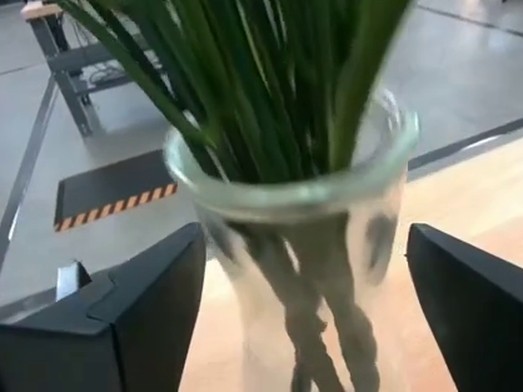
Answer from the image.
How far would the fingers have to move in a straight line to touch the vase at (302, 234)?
1.2 centimetres
